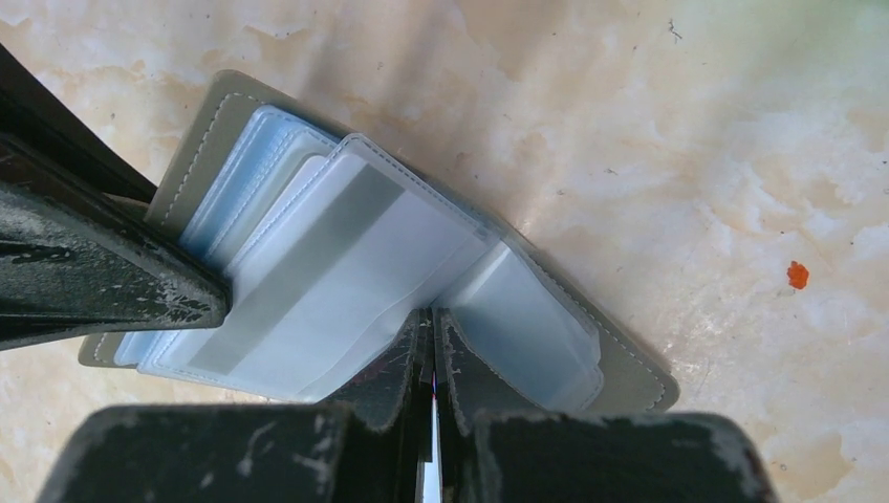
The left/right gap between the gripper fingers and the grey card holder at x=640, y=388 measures 2.5 in right.
